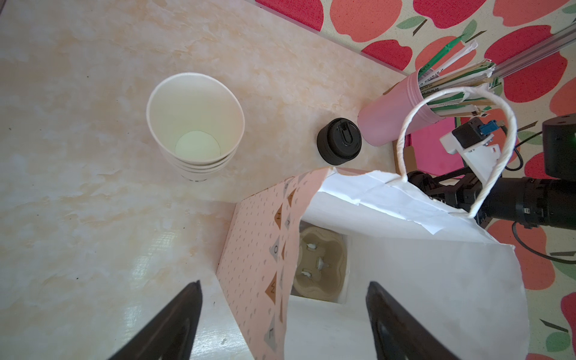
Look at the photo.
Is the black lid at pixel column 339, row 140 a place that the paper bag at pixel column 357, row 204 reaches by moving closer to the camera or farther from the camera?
farther
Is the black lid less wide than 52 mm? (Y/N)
N
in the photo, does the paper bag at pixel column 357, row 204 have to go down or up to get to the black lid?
up
